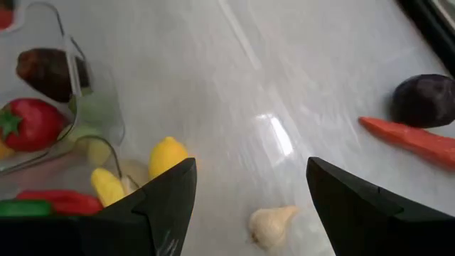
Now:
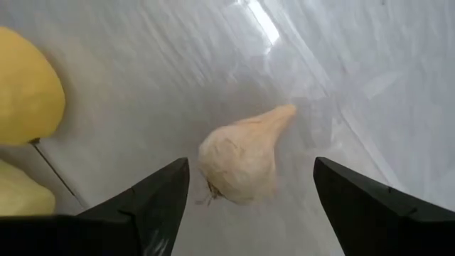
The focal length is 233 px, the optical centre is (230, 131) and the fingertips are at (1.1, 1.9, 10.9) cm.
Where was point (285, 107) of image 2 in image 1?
[293, 206]
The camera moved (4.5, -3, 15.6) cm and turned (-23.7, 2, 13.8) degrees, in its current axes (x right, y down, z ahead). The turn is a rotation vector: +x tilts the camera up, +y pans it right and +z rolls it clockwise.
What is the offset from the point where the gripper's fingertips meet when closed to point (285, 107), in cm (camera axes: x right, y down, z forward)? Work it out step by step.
Same point in image 1: (293, 206)
Lens distortion: small, but there's too little parallax to triangulate reliably
Depth ~ 14.4 cm
Right of the camera = (x - centre x) * depth / focal length = (285 - 230) * 14.4 / 233 = 3.4 cm
Down from the camera = (y - centre y) * depth / focal length = (107 - 131) * 14.4 / 233 = -1.5 cm
From the fingertips = (right, down, depth) - fingertips = (3.4, -1.5, 14.4) - (1.1, 1.9, 10.9) = (2.3, -3.4, 3.5) cm
Would closing now pinch that exact spot? no
